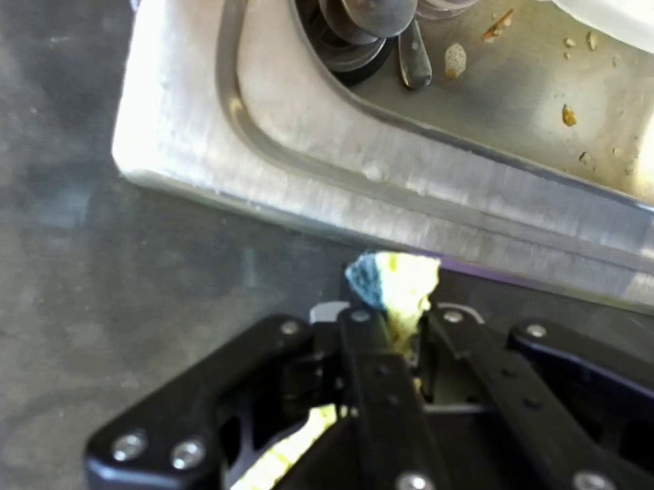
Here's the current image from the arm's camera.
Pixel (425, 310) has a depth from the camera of 139 mm.
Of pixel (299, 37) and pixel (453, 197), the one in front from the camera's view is pixel (299, 37).
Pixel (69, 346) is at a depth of 147 mm.
